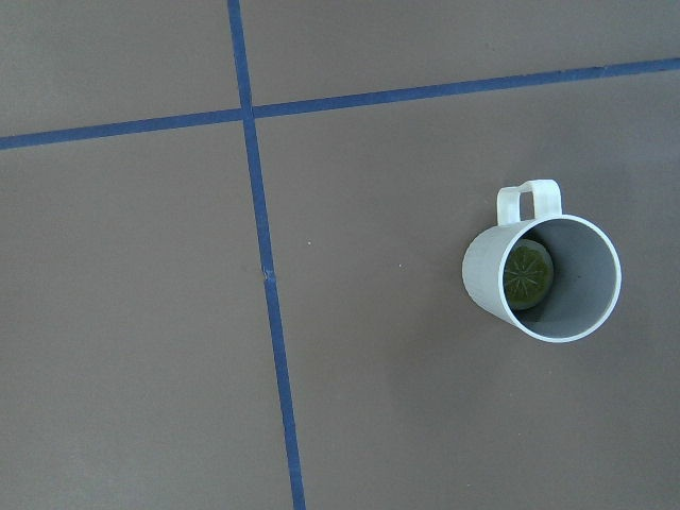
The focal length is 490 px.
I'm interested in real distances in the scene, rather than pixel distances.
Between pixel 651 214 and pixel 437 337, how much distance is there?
0.697 feet

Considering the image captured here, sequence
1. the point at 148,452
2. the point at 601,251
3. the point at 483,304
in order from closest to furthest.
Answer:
1. the point at 601,251
2. the point at 483,304
3. the point at 148,452

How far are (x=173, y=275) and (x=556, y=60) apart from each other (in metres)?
0.367

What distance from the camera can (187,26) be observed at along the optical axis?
40.3 cm

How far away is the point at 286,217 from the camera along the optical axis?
1.347 ft

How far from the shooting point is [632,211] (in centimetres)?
42.1

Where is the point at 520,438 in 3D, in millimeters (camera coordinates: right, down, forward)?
(154, 155, 423)

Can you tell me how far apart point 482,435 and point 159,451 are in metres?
0.272

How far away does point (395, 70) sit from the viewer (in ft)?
1.346

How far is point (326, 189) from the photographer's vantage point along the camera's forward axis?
0.411m

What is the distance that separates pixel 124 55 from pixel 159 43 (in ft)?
0.099

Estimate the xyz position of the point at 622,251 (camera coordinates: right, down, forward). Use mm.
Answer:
(241, -6, 422)

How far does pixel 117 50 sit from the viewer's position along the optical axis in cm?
40.1

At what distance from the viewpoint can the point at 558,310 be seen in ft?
1.244

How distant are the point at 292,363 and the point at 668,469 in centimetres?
34.1

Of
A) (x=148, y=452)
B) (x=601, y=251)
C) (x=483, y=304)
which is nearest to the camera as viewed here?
(x=601, y=251)

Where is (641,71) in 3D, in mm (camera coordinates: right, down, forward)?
(255, -158, 418)

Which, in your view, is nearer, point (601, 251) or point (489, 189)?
point (601, 251)

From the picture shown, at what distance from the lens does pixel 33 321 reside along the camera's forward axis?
40.5 cm

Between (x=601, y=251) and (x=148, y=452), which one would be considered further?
(x=148, y=452)

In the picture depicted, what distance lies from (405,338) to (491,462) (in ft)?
0.429

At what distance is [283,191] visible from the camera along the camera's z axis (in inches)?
16.14

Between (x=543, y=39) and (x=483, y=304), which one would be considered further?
(x=543, y=39)
